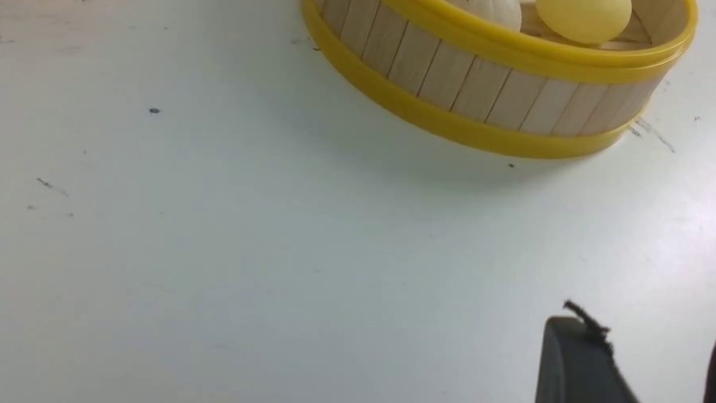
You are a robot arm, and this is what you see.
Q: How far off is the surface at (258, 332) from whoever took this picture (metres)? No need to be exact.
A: 0.27 m
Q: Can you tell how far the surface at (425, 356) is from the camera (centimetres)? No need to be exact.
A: 28 cm
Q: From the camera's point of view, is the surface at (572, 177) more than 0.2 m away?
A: Yes
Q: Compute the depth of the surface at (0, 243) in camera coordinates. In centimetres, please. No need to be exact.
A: 27 cm
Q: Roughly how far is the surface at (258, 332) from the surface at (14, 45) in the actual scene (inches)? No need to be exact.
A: 7 in
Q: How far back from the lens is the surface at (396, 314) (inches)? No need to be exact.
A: 11 in
